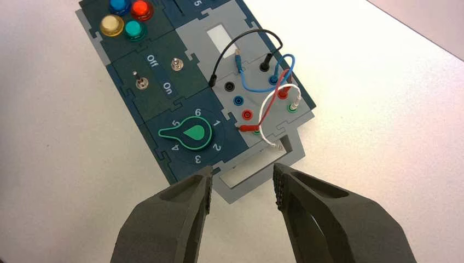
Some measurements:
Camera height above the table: 387 millimetres
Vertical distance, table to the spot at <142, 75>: 88 millimetres
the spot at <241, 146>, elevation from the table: 87 millimetres
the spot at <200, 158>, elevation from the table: 88 millimetres
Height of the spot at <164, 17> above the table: 88 millimetres
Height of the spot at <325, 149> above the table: 0 millimetres
